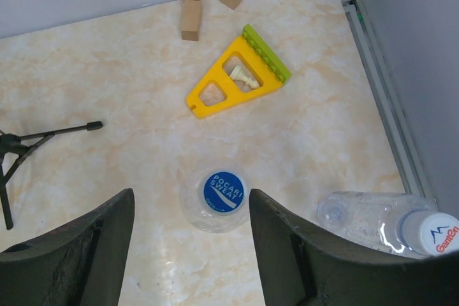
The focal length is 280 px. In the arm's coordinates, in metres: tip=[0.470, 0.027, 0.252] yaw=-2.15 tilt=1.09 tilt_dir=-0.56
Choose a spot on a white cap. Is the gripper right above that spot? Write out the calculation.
White cap: pixel (442, 233)
Going straight down, the gripper lands at: (194, 196)
Gap right in the image ≈ 0.168 m
Gap up in the image ≈ -0.024 m
Image right, in the arm's axes = (cos(yaw), sin(yaw)) = (cos(-2.15), sin(-2.15)) = (-0.547, -0.837)
Image up, in the arm's axes = (-sin(yaw), cos(yaw)) = (0.837, -0.547)
Move = gap right × image right + gap up × image up = 0.168 × (-0.547, -0.837) + (-0.024) × (0.837, -0.547) = (-0.112, -0.127) m
New position = tip + move = (0.470, 0.027) + (-0.112, -0.127) = (0.358, -0.100) m
Distance to move = √((-0.112)² + (-0.127)²) = 0.169 m
Lined up (within 0.02 m)? 0.169 ≥ 0.02, so no
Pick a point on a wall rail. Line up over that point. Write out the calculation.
Wall rail: pixel (387, 108)
Going straight down, the gripper lands at: (194, 196)
Gap right in the image ≈ 0.269 m
Gap up in the image ≈ 0.140 m
Image right, in the arm's axes = (cos(yaw), sin(yaw)) = (cos(-2.15), sin(-2.15)) = (-0.547, -0.837)
Image up, in the arm's axes = (-sin(yaw), cos(yaw)) = (0.837, -0.547)
Move = gap right × image right + gap up × image up = 0.269 × (-0.547, -0.837) + 0.140 × (0.837, -0.547) = (-0.030, -0.302) m
New position = tip + move = (0.470, 0.027) + (-0.030, -0.302) = (0.440, -0.275) m
Distance to move = √((-0.030)² + (-0.302)²) = 0.303 m
Lined up before moving (within 0.02 m)? 0.303 ≥ 0.02, so no
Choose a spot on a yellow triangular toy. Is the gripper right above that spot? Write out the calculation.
Yellow triangular toy: pixel (238, 71)
Going straight down, the gripper lands at: (194, 196)
Gap right in the image ≈ 0.050 m
Gap up in the image ≈ 0.186 m
Image right, in the arm's axes = (cos(yaw), sin(yaw)) = (cos(-2.15), sin(-2.15)) = (-0.547, -0.837)
Image up, in the arm's axes = (-sin(yaw), cos(yaw)) = (0.837, -0.547)
Move = gap right × image right + gap up × image up = 0.050 × (-0.547, -0.837) + 0.186 × (0.837, -0.547) = (0.128, -0.144) m
New position = tip + move = (0.470, 0.027) + (0.128, -0.144) = (0.598, -0.117) m
Distance to move = √(0.128² + (-0.144)²) = 0.193 m
Lined up (within 0.02 m)? 0.193 ≥ 0.02, so no
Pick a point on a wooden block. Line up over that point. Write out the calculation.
Wooden block: pixel (191, 19)
Going straight down, the gripper lands at: (194, 196)
Gap right in the image ≈ -0.015 m
Gap up in the image ≈ 0.265 m
Image right, in the arm's axes = (cos(yaw), sin(yaw)) = (cos(-2.15), sin(-2.15)) = (-0.547, -0.837)
Image up, in the arm's axes = (-sin(yaw), cos(yaw)) = (0.837, -0.547)
Move = gap right × image right + gap up × image up = -0.015 × (-0.547, -0.837) + 0.265 × (0.837, -0.547) = (0.230, -0.132) m
New position = tip + move = (0.470, 0.027) + (0.230, -0.132) = (0.700, -0.105) m
Distance to move = √(0.230² + (-0.132)²) = 0.265 m
Lined up before moving (within 0.02 m)? 0.265 ≥ 0.02, so no
